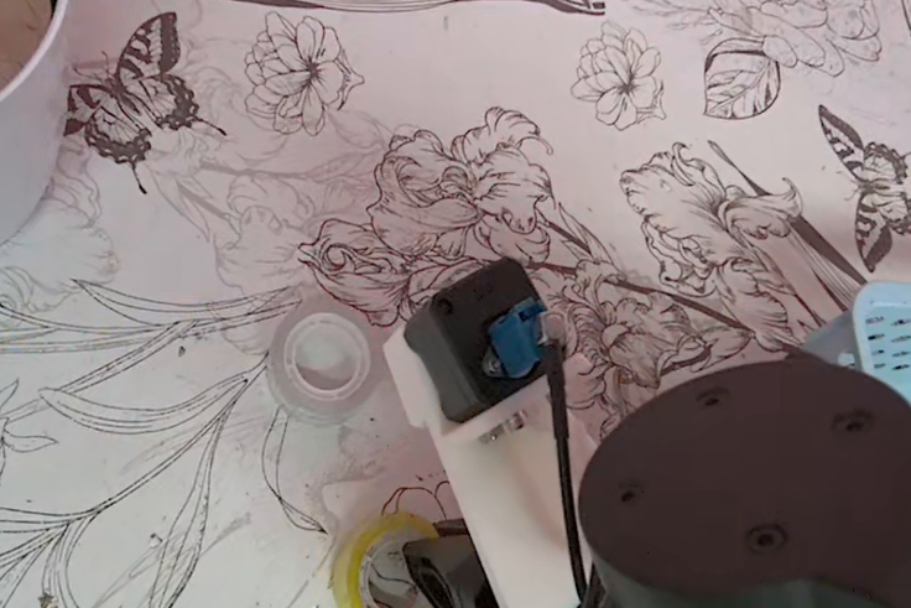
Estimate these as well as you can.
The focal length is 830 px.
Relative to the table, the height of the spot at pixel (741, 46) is 0.0 inches.
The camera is 13.3 inches above the table.
